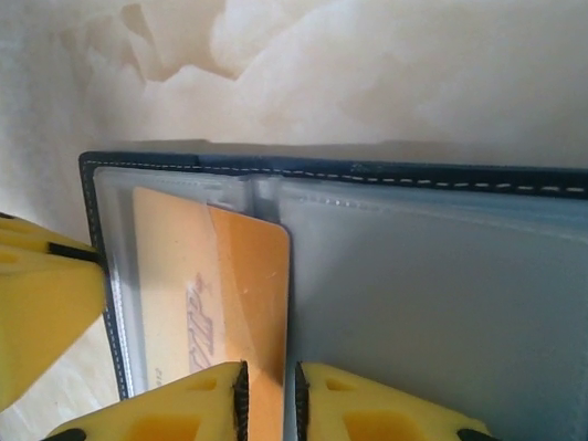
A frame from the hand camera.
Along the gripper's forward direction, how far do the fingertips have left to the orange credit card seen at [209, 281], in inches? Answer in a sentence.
Only counting the approach direction, the orange credit card seen at [209, 281] is forward of the fingertip plane by 0.9 in.
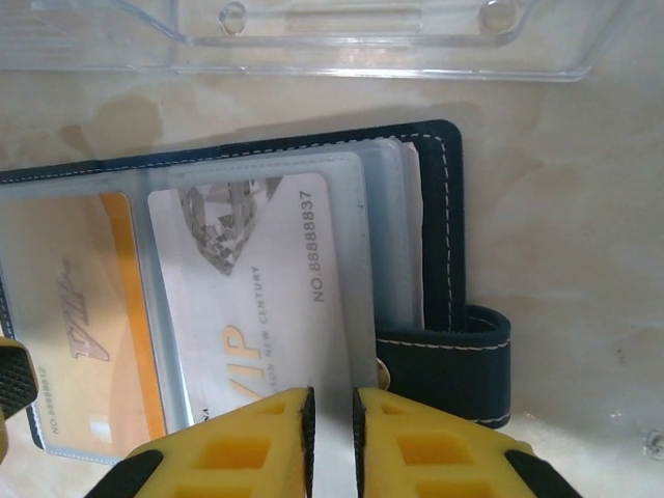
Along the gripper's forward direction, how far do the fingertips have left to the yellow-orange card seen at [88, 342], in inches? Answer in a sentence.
Only counting the approach direction, the yellow-orange card seen at [88, 342] is forward of the fingertip plane by 1.3 in.
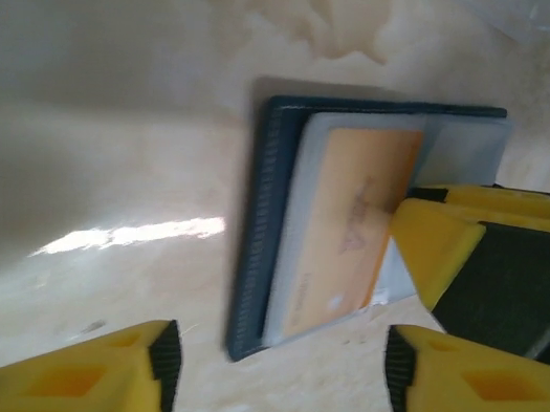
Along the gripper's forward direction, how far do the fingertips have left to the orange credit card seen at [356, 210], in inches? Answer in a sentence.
Only counting the approach direction, the orange credit card seen at [356, 210] is forward of the fingertip plane by 2.8 in.
